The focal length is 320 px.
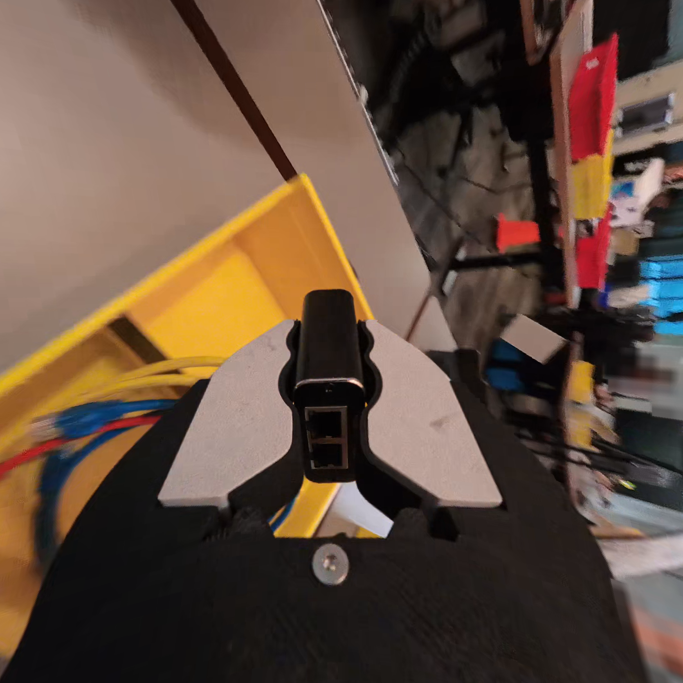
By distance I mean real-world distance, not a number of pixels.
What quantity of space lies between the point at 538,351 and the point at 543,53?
7.877 ft

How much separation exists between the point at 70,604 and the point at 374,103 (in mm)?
1948

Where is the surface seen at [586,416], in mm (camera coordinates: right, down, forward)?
(2156, 667, 2872)

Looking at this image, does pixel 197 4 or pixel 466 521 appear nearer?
pixel 466 521

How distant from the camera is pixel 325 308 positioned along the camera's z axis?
0.391 ft

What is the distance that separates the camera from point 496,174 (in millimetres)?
2957

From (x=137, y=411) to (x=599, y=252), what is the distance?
2.07 metres

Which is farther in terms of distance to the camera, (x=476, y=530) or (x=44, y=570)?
(x=44, y=570)

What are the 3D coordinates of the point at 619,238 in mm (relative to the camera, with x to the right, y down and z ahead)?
(3168, -1179, 3765)

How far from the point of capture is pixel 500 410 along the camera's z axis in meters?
3.69

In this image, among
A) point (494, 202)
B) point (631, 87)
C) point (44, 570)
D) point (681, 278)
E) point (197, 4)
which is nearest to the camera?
point (44, 570)

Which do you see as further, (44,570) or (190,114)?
(190,114)

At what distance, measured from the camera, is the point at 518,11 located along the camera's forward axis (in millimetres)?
1065

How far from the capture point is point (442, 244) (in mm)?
2256

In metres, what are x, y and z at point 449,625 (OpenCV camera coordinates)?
(0.015, 0.039, 0.044)

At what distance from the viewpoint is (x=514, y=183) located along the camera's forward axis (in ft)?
11.19

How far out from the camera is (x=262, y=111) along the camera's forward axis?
0.997ft

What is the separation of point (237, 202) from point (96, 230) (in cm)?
11.9

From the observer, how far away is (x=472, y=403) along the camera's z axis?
0.09m

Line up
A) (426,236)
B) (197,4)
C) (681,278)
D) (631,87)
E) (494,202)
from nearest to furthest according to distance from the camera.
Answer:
(197,4)
(426,236)
(494,202)
(681,278)
(631,87)

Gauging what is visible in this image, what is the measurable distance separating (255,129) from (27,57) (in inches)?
6.32

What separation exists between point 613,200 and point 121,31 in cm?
224.5

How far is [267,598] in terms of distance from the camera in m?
0.04
